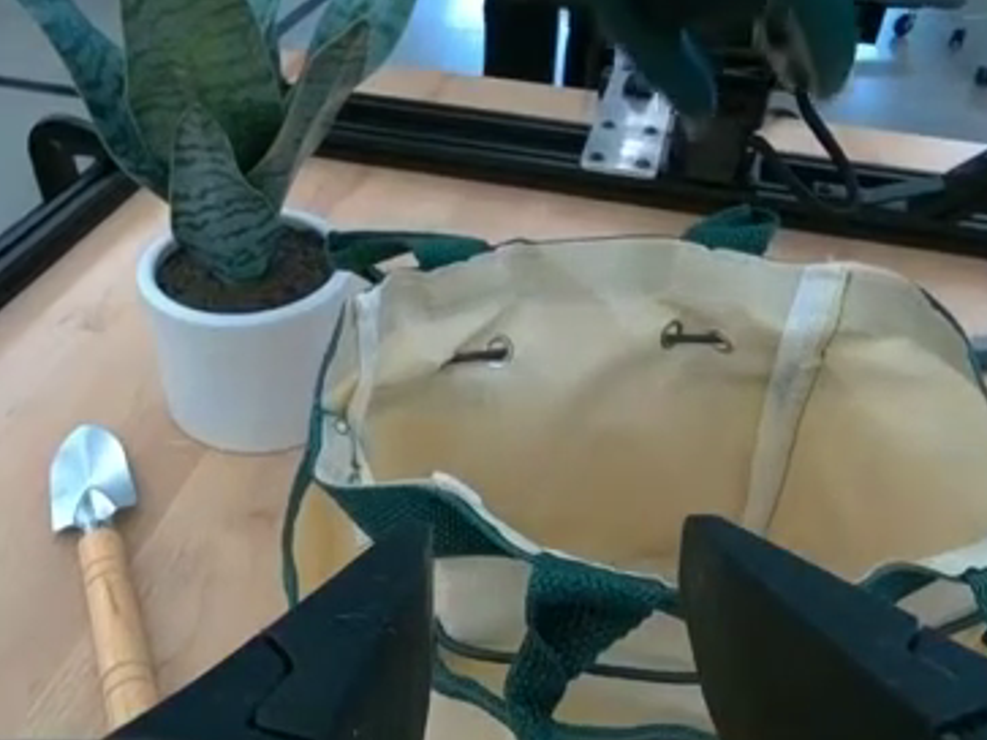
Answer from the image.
remaining end effector advance to the small trowel @ (96,550)?
A) 8 inches
B) 2 inches
C) 4 inches
D) 1 inch
Answer: A
how far forward must the claw go to be level with the white pot @ (232,306)
A) 2 inches
B) 4 inches
C) 10 inches
D) 6 inches
Answer: C
Give me the side offset to the small trowel @ (96,550), measured from the fingertips.
A) left by 6 inches
B) right by 6 inches
Answer: A
For the white pot @ (232,306), what's the left/right correction for the gripper?
A) left by 4 inches
B) right by 4 inches
Answer: A
